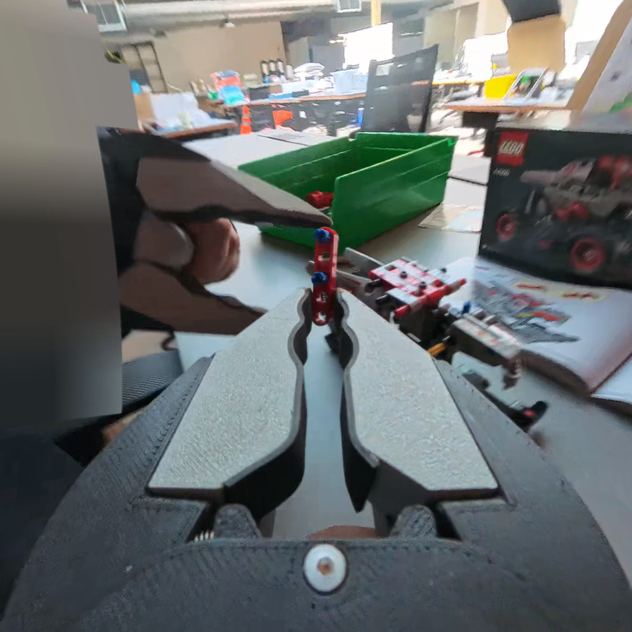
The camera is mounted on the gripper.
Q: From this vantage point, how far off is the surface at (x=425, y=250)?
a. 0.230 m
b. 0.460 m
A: b
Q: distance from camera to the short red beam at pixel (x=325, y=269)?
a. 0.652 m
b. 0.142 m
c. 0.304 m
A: b
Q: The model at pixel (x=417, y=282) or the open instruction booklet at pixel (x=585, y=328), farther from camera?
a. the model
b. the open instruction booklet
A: b
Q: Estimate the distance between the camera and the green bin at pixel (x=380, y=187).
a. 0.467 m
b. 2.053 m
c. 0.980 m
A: a
